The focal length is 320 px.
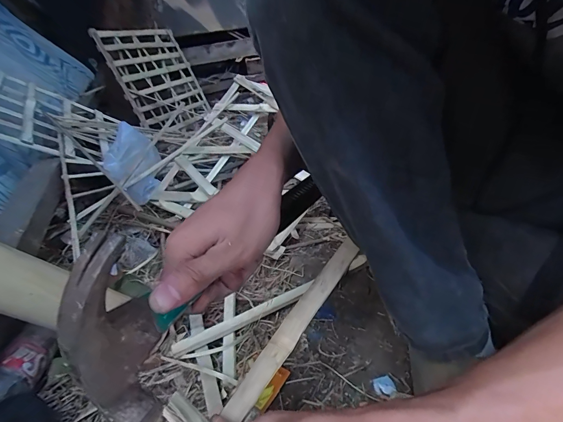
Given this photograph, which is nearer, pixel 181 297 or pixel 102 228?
pixel 181 297

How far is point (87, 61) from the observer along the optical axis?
1.819 meters

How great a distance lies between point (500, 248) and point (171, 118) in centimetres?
136.3

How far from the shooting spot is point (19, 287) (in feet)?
1.324

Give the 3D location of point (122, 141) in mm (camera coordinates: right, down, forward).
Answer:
(-387, -169, 784)

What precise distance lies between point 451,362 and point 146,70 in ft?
4.776

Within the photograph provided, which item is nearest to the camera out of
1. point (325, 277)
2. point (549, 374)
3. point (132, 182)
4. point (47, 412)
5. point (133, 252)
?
point (549, 374)

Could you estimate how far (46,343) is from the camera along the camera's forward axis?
48.6cm

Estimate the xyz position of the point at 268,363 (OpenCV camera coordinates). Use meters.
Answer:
(-0.012, 0.138, 0.291)

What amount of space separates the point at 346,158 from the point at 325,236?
0.461 meters

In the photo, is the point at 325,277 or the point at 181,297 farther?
the point at 325,277

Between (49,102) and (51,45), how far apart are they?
0.636 meters

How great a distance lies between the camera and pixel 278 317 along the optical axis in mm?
503

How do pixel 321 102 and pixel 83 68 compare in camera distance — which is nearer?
pixel 321 102

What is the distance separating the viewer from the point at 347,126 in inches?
8.06

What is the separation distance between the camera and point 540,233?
0.341 m

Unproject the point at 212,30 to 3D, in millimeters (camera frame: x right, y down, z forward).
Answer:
(-422, -1106, 1969)

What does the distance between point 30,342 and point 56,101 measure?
0.922m

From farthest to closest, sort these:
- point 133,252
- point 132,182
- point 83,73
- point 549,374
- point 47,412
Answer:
point 83,73 > point 132,182 > point 133,252 > point 47,412 > point 549,374

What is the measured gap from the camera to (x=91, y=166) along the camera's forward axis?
2.923 ft

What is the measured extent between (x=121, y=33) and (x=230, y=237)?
139.5 cm

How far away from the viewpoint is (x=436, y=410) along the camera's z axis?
184mm

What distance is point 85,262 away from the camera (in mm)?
175
